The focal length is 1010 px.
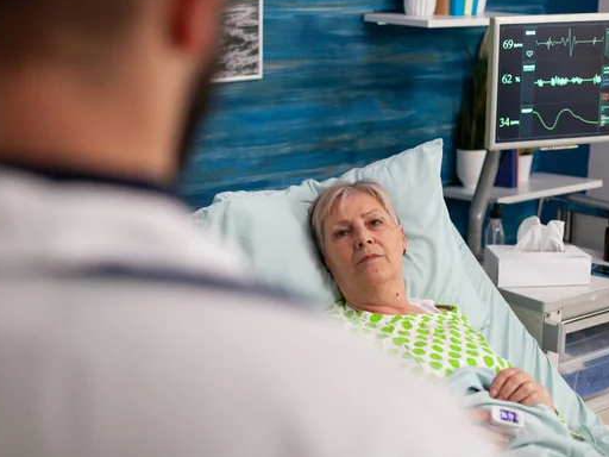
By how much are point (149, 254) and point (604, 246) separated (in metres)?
3.14

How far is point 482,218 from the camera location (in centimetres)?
325

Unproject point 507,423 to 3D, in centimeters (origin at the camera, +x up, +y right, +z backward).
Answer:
(-40, 42, -209)

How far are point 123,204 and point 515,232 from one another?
11.6 ft

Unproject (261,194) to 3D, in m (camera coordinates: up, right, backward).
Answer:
(0.09, -0.12, -2.74)

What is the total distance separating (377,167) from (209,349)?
2.56 m

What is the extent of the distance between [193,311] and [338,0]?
2815 millimetres

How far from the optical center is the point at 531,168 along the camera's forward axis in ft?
12.4

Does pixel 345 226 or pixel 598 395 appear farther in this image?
pixel 598 395

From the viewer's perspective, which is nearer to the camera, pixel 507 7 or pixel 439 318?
pixel 439 318

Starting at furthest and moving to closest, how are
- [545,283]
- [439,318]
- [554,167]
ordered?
[554,167] → [545,283] → [439,318]

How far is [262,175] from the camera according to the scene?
307 centimetres

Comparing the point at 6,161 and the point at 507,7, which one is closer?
the point at 6,161

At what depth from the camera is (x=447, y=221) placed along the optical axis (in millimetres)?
2965

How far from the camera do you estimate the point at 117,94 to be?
0.41 m

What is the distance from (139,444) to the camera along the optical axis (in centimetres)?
38

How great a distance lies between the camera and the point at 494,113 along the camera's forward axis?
10.1 ft

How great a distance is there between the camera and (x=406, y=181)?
290cm

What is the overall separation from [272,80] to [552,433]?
1.39m

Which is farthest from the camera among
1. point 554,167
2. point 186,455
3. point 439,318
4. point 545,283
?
point 554,167

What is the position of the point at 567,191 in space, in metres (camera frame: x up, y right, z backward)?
(0.13, 0.91, -3.49)

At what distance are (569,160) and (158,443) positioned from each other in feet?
12.6

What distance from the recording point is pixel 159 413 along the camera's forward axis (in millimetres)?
382
